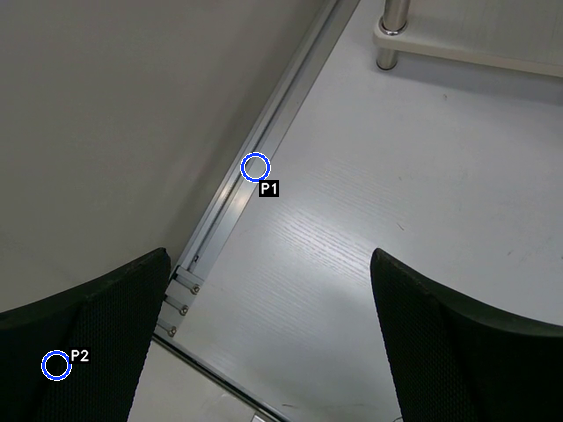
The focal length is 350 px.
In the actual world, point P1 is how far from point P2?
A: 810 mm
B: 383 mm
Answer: B: 383 mm
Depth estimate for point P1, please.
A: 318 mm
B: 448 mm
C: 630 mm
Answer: B: 448 mm
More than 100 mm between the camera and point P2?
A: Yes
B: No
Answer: B: No
